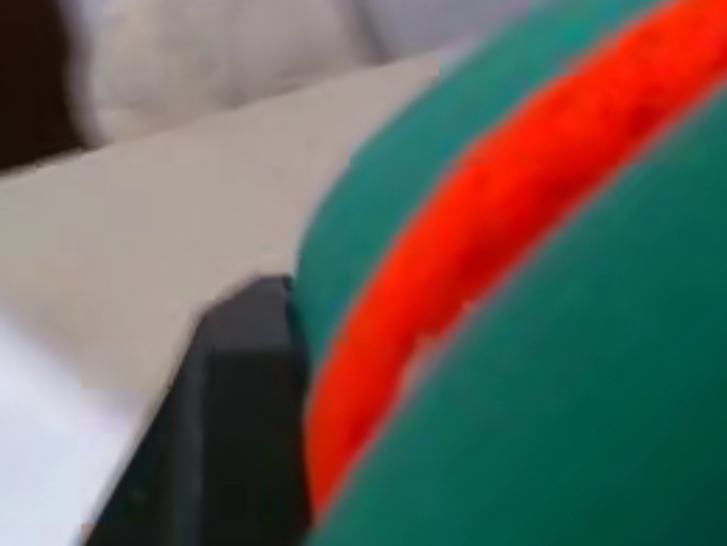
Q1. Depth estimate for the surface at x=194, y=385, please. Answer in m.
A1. 0.077 m.

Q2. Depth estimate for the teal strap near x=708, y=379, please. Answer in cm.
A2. About 5.1 cm from the camera.

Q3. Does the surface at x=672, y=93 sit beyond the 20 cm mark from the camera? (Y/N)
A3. N

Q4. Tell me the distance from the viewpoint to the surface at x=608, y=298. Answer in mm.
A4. Somewhere near 55 mm.

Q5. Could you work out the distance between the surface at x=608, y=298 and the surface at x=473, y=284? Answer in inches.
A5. That's roughly 0.5 in.

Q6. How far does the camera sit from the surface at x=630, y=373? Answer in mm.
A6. It's roughly 53 mm from the lens.

